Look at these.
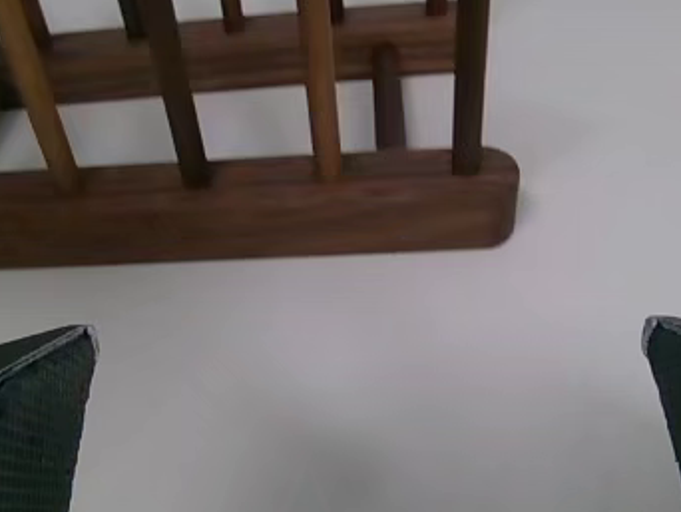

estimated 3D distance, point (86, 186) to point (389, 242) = 3 inches
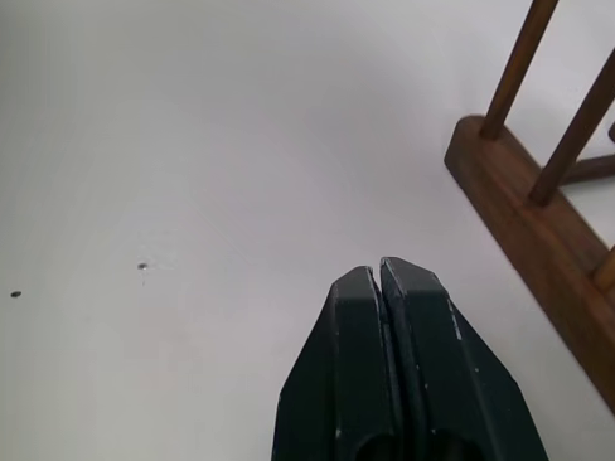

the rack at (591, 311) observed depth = 6 inches
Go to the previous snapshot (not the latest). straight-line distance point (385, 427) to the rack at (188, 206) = 3 inches
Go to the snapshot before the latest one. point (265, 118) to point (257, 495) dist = 6 inches
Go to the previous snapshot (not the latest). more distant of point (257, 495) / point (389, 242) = Point (389, 242)
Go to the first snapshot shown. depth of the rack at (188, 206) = 8 inches
